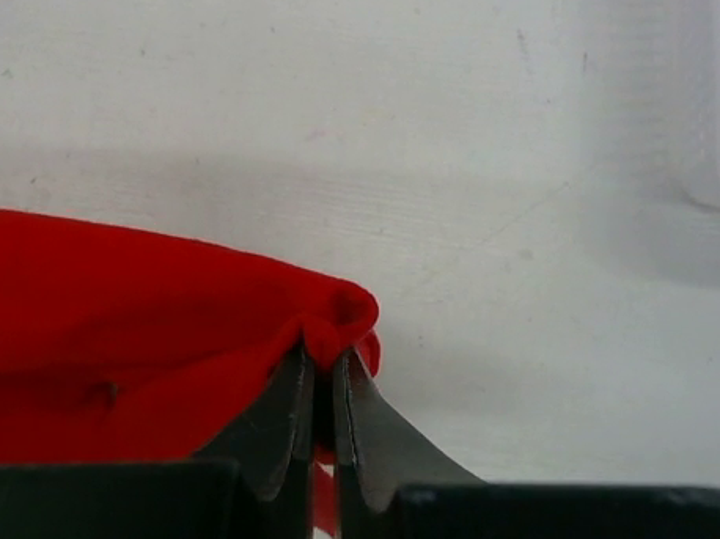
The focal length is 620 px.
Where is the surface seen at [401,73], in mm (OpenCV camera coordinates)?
(25, -120, 382)

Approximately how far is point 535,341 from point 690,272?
0.103m

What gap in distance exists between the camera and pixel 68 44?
1.233 ft

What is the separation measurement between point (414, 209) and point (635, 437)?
0.621ft

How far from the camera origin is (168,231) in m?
0.370

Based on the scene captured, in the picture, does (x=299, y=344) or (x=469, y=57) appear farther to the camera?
(x=469, y=57)

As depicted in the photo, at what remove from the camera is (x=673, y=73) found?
388 mm

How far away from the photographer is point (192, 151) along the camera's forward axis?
0.374m

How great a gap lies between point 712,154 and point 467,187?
0.434ft

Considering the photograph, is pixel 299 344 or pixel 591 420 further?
pixel 591 420

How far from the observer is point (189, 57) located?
0.378 m

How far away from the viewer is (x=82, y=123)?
14.67 inches

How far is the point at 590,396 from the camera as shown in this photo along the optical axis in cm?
37.2

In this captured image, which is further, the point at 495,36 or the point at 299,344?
the point at 495,36

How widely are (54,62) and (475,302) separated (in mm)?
298

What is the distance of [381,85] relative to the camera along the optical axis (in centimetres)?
38.1

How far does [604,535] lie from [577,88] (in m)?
0.393

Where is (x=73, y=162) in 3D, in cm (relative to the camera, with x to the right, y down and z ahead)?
(-17.6, -6.6, 37.1)

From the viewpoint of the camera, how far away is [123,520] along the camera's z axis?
0.031 meters

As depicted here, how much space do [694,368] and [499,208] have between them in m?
0.151

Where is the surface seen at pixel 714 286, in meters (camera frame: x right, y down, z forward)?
(0.213, 0.011, 0.379)
